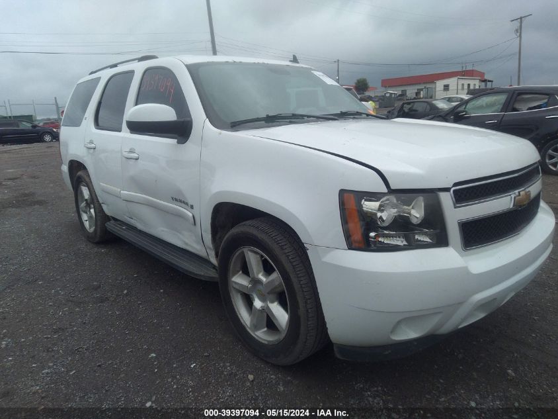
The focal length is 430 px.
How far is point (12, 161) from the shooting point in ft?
46.7

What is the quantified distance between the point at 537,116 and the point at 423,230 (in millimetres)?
7038

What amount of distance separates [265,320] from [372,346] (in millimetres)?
726

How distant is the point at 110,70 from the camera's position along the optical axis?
4212mm

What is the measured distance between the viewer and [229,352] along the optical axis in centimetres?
264

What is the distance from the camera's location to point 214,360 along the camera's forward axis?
101 inches

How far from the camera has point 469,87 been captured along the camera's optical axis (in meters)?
62.2

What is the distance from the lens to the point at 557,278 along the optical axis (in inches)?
137

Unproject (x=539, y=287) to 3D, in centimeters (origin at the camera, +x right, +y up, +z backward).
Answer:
(201, -60, -333)

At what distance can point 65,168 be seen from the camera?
498cm

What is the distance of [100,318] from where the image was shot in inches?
123

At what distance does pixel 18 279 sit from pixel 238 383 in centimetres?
262

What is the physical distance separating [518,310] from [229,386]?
2.06 m

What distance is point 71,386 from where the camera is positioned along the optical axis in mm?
2370

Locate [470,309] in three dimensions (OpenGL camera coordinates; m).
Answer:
(0.85, -0.45, -1.93)

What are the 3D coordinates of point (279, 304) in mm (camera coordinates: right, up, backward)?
(2, -518, -2355)

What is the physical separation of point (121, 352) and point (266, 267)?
1.09 metres

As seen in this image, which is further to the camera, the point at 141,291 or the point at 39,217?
the point at 39,217

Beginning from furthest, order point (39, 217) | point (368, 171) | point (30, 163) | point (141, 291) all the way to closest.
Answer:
point (30, 163)
point (39, 217)
point (141, 291)
point (368, 171)

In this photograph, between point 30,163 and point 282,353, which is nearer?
point 282,353

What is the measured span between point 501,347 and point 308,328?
4.23ft

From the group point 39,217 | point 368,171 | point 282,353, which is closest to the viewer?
point 368,171

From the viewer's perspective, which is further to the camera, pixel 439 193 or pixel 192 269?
pixel 192 269
